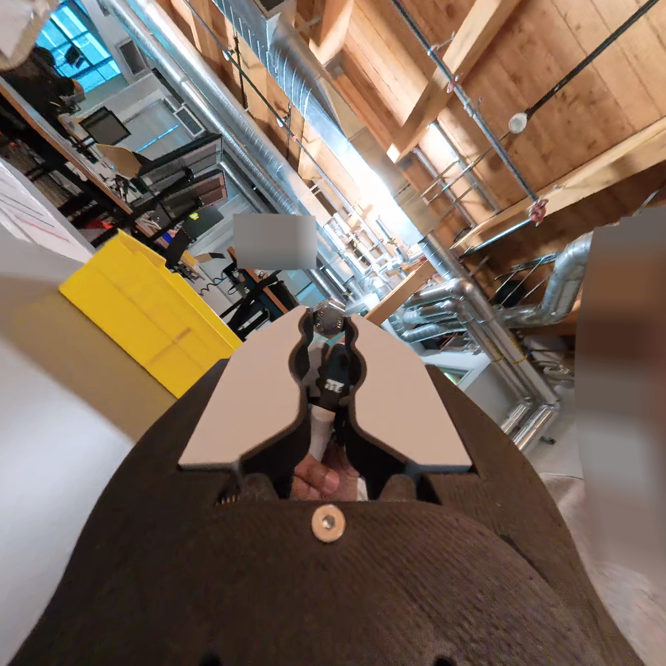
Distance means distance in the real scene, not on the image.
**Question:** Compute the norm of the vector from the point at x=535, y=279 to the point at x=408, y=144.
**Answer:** 6.3 feet

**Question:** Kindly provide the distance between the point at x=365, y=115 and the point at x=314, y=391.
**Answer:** 12.8 feet

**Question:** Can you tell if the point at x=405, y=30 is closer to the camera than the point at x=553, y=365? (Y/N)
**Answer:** Y

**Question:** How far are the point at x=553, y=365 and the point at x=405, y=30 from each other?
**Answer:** 11.3 feet

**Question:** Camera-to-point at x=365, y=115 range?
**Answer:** 10.4 feet

